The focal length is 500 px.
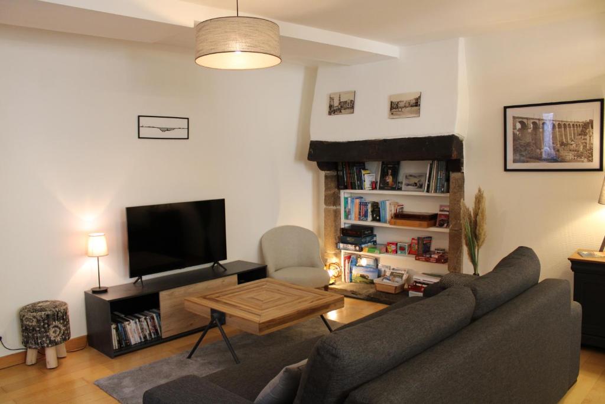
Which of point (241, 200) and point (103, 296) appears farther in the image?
point (241, 200)

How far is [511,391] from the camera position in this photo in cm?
227

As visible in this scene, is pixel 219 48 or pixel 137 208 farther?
pixel 137 208

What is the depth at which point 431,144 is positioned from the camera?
4.67 metres

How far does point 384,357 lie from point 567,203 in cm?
323

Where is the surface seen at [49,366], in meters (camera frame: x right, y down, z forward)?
(-1.85, 1.20, 3.66)

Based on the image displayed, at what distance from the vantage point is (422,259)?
5.07 meters

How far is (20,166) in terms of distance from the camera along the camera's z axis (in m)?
3.72

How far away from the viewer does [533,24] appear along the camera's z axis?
427 cm

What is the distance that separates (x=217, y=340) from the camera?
4207 millimetres

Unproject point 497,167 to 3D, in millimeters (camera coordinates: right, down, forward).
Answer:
(1795, -316, 4617)

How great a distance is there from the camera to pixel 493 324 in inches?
85.5

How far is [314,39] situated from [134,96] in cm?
161

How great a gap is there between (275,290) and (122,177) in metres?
1.62

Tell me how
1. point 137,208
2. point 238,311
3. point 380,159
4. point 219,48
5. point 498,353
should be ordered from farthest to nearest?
point 380,159 > point 137,208 > point 238,311 > point 219,48 > point 498,353

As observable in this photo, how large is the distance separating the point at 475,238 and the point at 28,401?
3696 mm

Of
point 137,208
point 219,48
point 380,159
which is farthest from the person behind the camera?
point 380,159

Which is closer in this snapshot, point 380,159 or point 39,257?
point 39,257

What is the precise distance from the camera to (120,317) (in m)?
4.07

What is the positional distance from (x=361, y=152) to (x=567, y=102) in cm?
189

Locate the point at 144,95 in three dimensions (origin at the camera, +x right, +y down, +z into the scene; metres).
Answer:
(-1.38, -0.93, 4.36)

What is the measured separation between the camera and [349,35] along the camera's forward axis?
14.5 feet

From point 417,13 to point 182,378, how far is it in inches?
120
